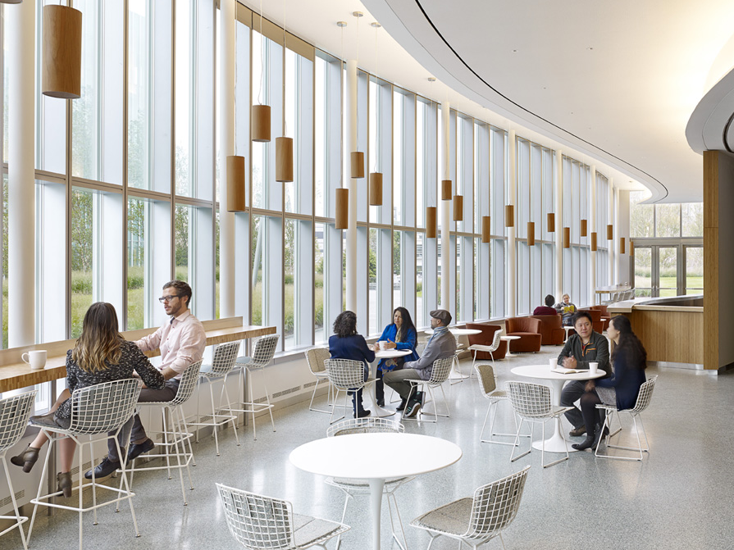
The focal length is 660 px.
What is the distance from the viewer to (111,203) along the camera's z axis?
20.7ft

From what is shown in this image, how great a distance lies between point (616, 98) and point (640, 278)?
59.3ft

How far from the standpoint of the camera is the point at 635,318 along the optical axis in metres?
11.6

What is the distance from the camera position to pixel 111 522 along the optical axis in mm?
4350

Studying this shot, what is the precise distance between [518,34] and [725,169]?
221 inches

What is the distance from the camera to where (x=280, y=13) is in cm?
812

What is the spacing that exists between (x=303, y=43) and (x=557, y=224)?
11286mm

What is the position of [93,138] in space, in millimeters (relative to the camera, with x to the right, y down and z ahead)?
(-2502, -1256, 6119)

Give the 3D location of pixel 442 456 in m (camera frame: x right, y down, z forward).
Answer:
(0.37, 0.90, 3.23)

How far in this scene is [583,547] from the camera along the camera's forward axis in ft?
12.6

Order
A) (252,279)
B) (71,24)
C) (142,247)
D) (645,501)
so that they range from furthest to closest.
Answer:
1. (252,279)
2. (142,247)
3. (645,501)
4. (71,24)

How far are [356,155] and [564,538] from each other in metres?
5.48

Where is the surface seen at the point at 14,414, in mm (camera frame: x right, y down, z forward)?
(-1967, 779, 3738)

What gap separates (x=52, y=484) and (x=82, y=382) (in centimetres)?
101

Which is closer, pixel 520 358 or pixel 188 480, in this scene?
pixel 188 480

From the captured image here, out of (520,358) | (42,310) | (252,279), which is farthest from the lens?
(520,358)

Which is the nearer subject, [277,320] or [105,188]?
[105,188]

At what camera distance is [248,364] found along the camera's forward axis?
6964 millimetres

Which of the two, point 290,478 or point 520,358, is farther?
point 520,358

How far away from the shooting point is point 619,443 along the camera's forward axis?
623cm

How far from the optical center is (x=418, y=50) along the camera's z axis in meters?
7.02

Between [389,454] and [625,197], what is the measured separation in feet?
78.2

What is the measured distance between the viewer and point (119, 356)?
14.3ft
